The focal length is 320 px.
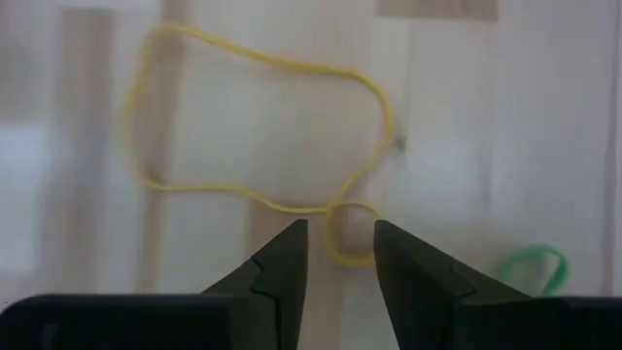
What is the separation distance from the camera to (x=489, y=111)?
121 millimetres

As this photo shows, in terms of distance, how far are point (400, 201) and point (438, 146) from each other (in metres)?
0.026

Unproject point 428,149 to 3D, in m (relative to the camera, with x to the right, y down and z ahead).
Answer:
(0.044, -0.011, 0.121)

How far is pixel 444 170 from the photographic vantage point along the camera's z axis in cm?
12.0

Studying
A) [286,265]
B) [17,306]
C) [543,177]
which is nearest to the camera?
[17,306]

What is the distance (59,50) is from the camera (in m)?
0.134

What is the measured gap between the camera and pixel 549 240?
116 millimetres

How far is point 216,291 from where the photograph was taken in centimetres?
6.0

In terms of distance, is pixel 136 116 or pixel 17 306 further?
pixel 136 116

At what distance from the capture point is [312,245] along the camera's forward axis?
0.122 metres

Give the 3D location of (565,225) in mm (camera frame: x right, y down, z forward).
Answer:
(94, 18, 116)

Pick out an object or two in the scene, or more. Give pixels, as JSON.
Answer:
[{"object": "yellow band", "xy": [255, 130]}]

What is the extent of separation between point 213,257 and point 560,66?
0.503 ft

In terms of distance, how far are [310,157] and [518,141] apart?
8.0 cm

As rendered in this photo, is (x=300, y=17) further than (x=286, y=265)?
Yes

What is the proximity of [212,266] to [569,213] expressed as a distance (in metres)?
0.137

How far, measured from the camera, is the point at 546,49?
4.76 inches

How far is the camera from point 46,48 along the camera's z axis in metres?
0.135
